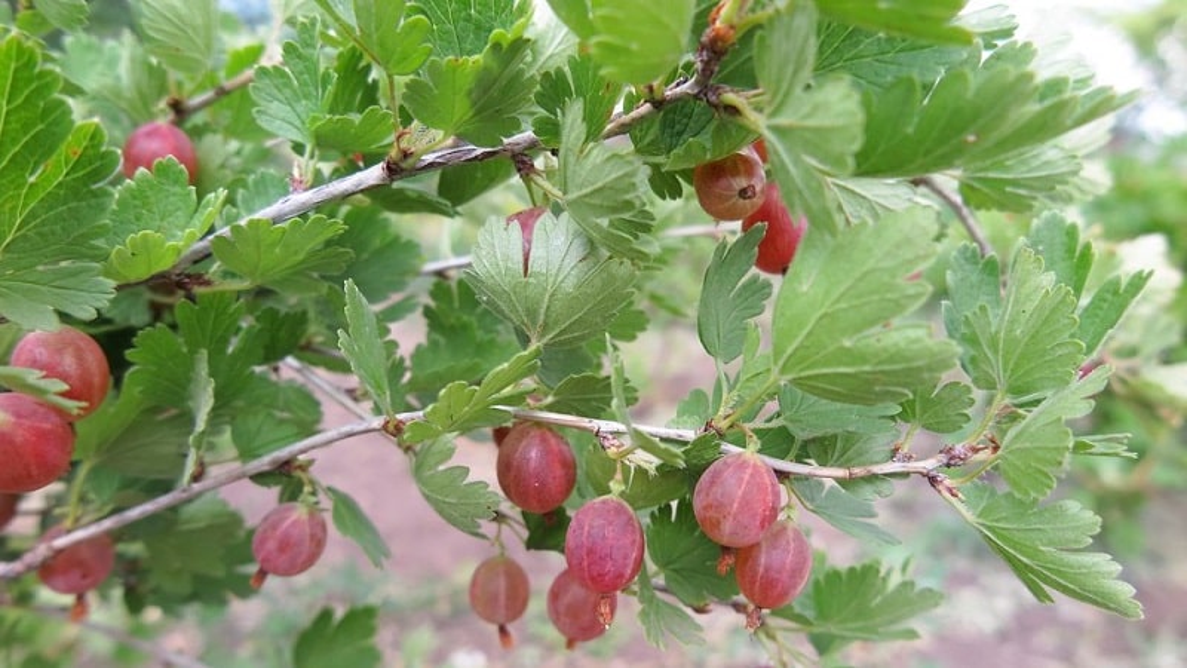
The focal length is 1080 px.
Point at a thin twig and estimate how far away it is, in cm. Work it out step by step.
Pixel: (448, 156)
Edges: (163, 272), (724, 54)
Span in pixels = √((724 - 163)² + (272 - 54)²) = 602 px
Actual span ≈ 12.3 cm
Depth = focal length × actual span / span in pixels = 1080 × 12.3 / 602 = 22.1 cm
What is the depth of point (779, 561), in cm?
21.7
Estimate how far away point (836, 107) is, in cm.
16.5
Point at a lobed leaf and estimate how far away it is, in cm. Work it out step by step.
Pixel: (859, 313)
Edges: (834, 400), (888, 215)
Span in pixels = √((888 - 834)² + (400 - 215)²) = 193 px
Actual span ≈ 3.2 cm
Depth = focal length × actual span / span in pixels = 1080 × 3.2 / 193 = 17.9 cm
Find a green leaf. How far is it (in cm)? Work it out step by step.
Pixel: (977, 119)
Edges: (867, 137), (1125, 98)
Span in pixels = √((1125 - 867)² + (137 - 98)²) = 261 px
Actual span ≈ 4.2 cm
Depth = focal length × actual span / span in pixels = 1080 × 4.2 / 261 = 17.4 cm
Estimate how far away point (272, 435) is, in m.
0.272
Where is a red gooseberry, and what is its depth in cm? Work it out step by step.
Pixel: (67, 364)
Edges: (25, 334), (106, 392)
Span in pixels = √((106 - 25)² + (392 - 334)²) = 100 px
Actual span ≈ 2.0 cm
Depth = focal length × actual span / span in pixels = 1080 × 2.0 / 100 = 21.6 cm
